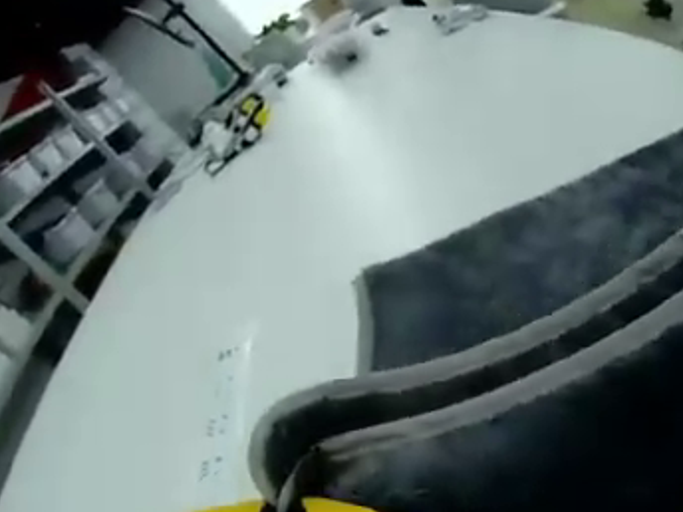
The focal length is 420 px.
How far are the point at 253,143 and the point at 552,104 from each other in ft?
2.578

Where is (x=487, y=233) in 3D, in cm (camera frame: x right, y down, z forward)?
(9.6, -1.7, 26.5)

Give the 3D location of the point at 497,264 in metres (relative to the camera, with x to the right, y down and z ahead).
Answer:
(0.093, 0.003, 0.240)

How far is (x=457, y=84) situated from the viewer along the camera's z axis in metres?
0.554

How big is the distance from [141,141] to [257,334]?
4261 millimetres

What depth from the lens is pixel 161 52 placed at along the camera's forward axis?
498.5cm

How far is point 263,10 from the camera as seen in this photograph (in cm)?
499.1

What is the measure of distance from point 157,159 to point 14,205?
6.771ft

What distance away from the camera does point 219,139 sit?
3.417ft

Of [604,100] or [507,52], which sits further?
[507,52]

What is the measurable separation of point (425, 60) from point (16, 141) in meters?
3.427

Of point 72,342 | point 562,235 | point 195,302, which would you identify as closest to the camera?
point 562,235

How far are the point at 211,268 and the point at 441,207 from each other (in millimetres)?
351

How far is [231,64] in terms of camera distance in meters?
1.988

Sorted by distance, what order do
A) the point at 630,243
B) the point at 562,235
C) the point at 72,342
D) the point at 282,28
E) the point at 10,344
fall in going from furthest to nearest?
the point at 282,28, the point at 10,344, the point at 72,342, the point at 562,235, the point at 630,243

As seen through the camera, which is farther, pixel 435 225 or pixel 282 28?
pixel 282 28

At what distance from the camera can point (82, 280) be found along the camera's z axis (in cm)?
275.2

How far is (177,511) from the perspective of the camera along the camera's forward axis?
0.261 m

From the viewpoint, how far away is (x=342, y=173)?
548mm

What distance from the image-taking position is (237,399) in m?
0.328

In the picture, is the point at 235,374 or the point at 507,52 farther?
the point at 507,52

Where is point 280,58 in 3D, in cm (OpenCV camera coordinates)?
(-38.7, -145.6, 282.7)

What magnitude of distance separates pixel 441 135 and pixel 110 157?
3.434 meters
